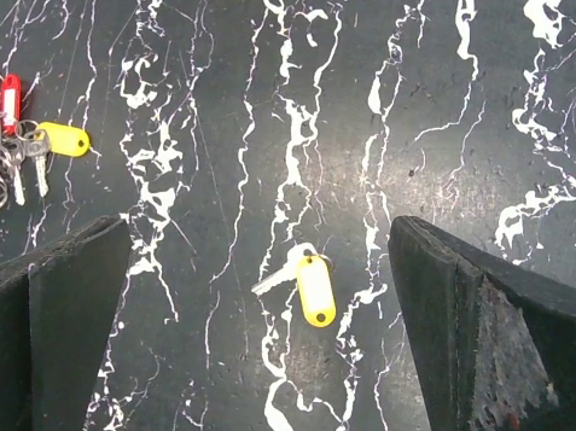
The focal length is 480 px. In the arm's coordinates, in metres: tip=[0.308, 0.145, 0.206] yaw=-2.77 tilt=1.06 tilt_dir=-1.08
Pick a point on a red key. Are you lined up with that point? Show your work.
Red key: at (11, 86)
Where the gripper would land if lowered straight down: (308, 232)
Error right in the picture ≈ -0.236 m
Error up in the picture ≈ 0.118 m
Picture right, in the arm's axes = (cos(yaw), sin(yaw)) = (cos(-2.77), sin(-2.77)) = (-0.932, -0.363)
Picture up, in the arm's axes = (-sin(yaw), cos(yaw)) = (0.363, -0.932)
Move = error right * picture right + error up * picture up = -0.236 * (-0.932, -0.363) + 0.118 * (0.363, -0.932) = (0.263, -0.024) m
Goal = tip + move = (0.308, 0.145) + (0.263, -0.024) = (0.571, 0.121) m
Length of the move = sqrt(0.263^2 + (-0.024)^2) = 0.264 m
Lined up (within 0.02 m)? 0.264 >= 0.02, so no
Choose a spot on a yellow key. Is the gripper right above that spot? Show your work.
Yellow key: at (314, 286)
Where the gripper would land if lowered straight down: (308, 232)
Error right in the picture ≈ 0.003 m
Error up in the picture ≈ -0.037 m
Picture right, in the arm's axes = (cos(yaw), sin(yaw)) = (cos(-2.77), sin(-2.77)) = (-0.932, -0.363)
Picture up, in the arm's axes = (-sin(yaw), cos(yaw)) = (0.363, -0.932)
Move = error right * picture right + error up * picture up = 0.003 * (-0.932, -0.363) + (-0.037) * (0.363, -0.932) = (-0.016, 0.033) m
Goal = tip + move = (0.308, 0.145) + (-0.016, 0.033) = (0.292, 0.178) m
Length of the move = sqrt((-0.016)^2 + 0.033^2) = 0.037 m
Lined up (within 0.02 m)? 0.037 >= 0.02, so no
